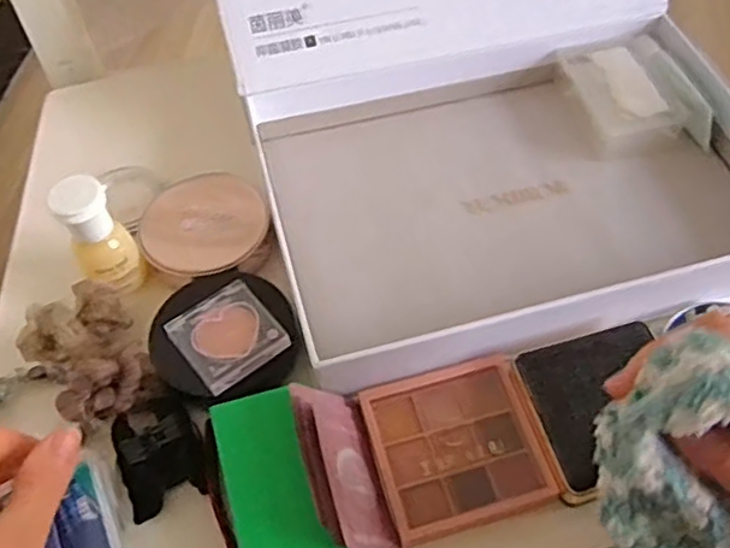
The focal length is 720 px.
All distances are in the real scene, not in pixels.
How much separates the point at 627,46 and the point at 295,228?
25.7cm

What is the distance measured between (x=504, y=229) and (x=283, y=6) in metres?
0.19

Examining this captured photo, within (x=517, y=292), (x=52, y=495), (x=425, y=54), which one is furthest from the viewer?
(x=425, y=54)

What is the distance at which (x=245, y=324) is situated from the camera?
36.3cm

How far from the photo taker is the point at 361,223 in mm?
433

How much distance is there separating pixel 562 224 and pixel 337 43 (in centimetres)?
17.7

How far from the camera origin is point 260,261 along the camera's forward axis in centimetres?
41.7

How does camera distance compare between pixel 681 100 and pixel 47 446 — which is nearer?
pixel 47 446

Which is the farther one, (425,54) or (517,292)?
(425,54)

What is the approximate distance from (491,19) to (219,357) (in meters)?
0.27

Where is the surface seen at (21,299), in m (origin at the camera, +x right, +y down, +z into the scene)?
(-0.200, 0.015, 0.429)

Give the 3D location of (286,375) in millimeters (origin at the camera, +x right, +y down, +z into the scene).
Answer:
(-41, 54, 383)

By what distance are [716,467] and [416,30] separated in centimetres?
32.6

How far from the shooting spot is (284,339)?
361 mm

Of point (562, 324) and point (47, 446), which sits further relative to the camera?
point (562, 324)

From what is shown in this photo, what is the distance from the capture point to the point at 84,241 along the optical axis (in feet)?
1.25

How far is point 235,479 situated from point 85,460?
0.227 ft

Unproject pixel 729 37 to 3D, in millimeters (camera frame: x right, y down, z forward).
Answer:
(603, -389, 1162)

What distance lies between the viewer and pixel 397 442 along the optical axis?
1.145ft

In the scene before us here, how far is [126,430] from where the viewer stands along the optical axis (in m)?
0.35

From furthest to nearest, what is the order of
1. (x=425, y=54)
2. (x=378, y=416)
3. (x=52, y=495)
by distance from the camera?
1. (x=425, y=54)
2. (x=378, y=416)
3. (x=52, y=495)

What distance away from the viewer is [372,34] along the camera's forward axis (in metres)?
0.45

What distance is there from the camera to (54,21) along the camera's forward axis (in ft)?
1.62
